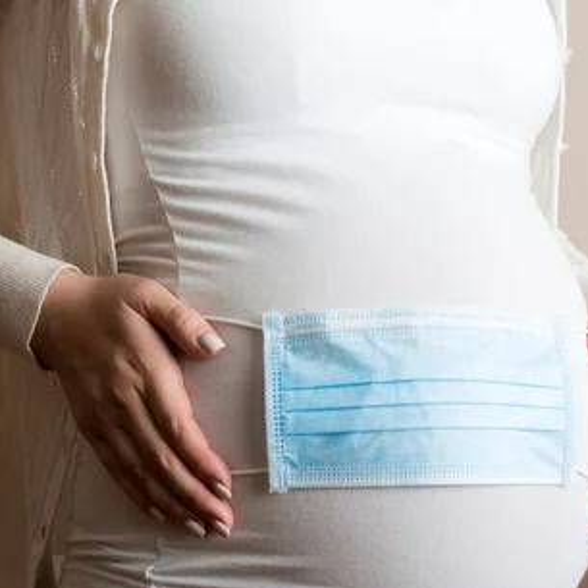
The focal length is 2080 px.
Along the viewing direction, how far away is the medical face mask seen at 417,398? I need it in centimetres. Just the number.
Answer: 120.3
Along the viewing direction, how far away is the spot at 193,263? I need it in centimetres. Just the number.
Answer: 122.5
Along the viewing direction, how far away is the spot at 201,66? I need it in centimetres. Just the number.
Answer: 121.7
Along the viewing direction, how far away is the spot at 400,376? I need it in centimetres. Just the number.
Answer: 120.0
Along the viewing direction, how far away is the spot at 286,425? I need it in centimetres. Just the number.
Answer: 119.0
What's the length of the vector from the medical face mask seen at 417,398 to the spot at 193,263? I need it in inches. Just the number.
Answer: 6.1
